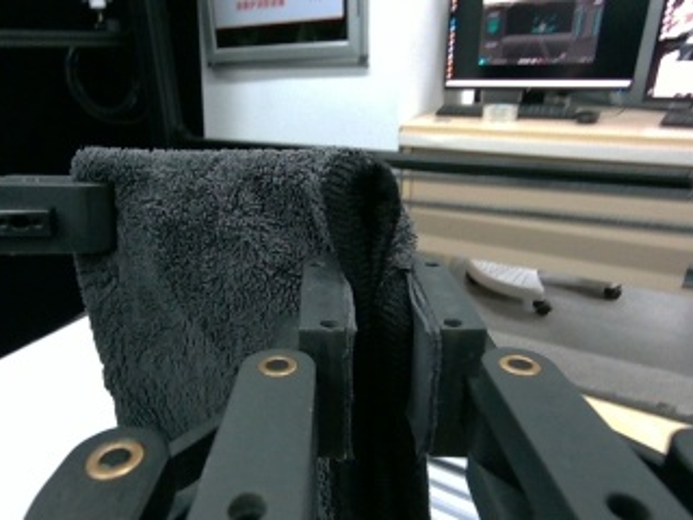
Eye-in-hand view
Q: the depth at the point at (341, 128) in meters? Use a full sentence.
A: The distance between the lens and the point at (341, 128) is 1.57 metres.
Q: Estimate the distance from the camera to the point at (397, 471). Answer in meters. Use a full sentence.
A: The point at (397, 471) lies at roughly 0.10 metres from the camera.
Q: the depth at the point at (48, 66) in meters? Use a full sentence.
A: The distance from the camera to the point at (48, 66) comes out to 1.33 metres.
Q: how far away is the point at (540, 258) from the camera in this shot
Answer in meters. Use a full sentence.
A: The distance from the camera to the point at (540, 258) is 1.47 metres.
